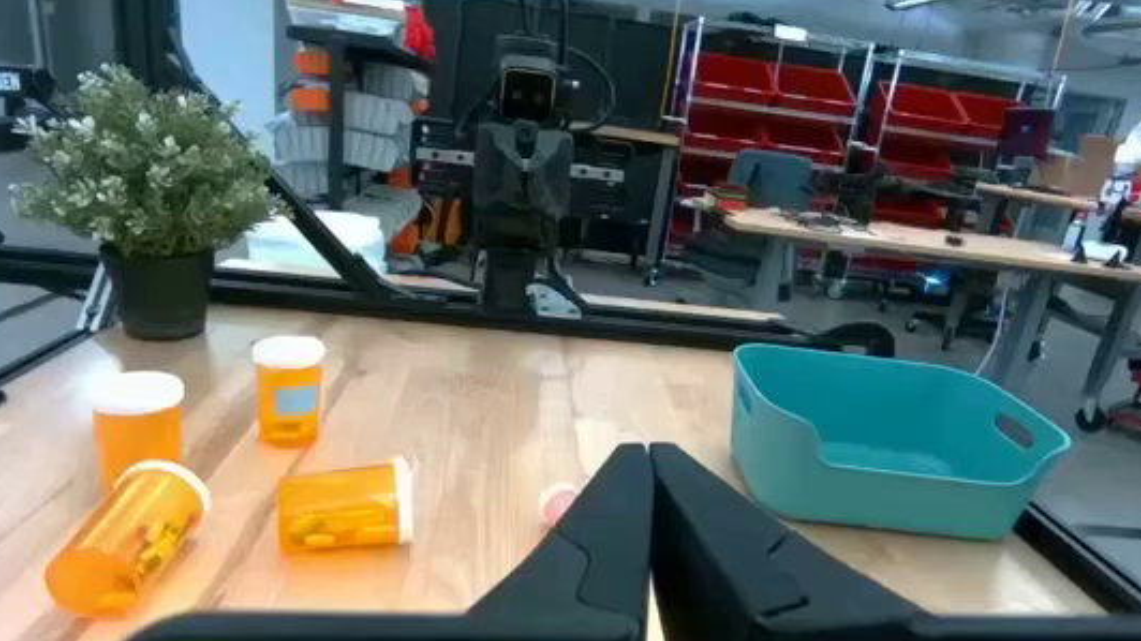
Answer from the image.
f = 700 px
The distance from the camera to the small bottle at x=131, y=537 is 12.2 in.
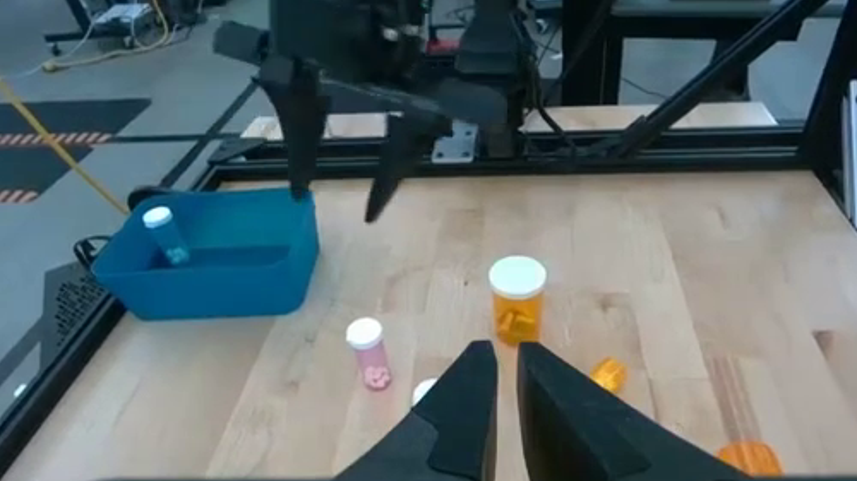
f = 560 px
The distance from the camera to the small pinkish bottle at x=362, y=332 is 16.3 in.
